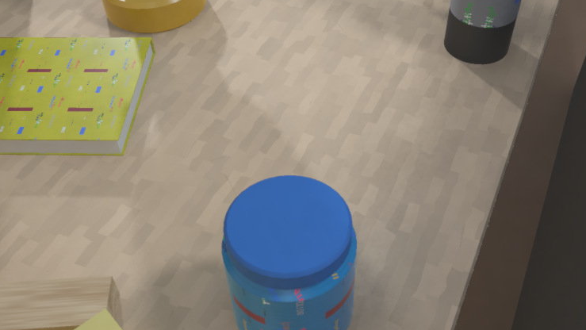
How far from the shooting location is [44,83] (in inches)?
21.99

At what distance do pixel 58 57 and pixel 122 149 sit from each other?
127 mm

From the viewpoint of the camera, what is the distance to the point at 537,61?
583mm

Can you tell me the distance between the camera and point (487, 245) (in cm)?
137.2

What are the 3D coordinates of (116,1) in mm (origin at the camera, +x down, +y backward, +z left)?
(-156, -614, 168)

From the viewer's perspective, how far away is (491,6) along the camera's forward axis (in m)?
0.538

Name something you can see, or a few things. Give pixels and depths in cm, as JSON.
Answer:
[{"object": "block", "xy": [38, 310], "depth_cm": 40.1}, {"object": "jar", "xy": [290, 266], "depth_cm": 33.0}]

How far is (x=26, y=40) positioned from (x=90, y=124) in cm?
14.5

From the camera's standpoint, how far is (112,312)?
0.413 meters

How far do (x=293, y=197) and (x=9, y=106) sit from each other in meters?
0.305

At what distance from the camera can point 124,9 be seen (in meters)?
0.613

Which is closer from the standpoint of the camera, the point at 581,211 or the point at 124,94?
the point at 124,94

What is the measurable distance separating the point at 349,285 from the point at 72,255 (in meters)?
0.209

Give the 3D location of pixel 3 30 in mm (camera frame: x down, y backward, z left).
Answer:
(-135, -647, 290)

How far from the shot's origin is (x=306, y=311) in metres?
0.348

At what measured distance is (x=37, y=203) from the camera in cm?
49.0
